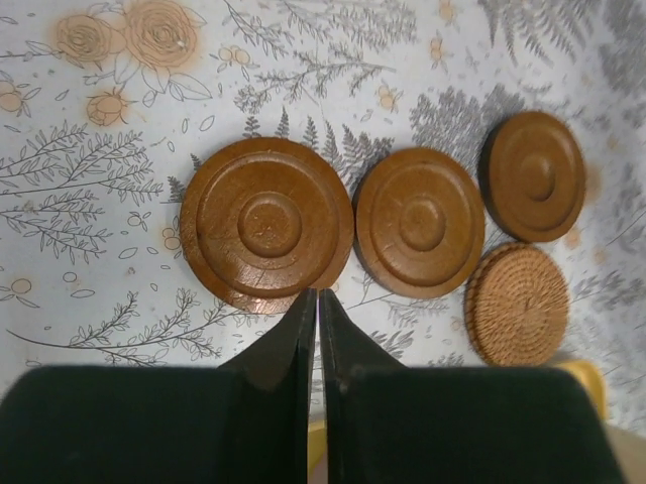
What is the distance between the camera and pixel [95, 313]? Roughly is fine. 0.22 m
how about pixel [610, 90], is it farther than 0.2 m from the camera Yes
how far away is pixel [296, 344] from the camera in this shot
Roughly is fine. 0.09 m
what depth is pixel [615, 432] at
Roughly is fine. 0.31 m
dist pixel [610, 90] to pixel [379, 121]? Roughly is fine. 0.26 m
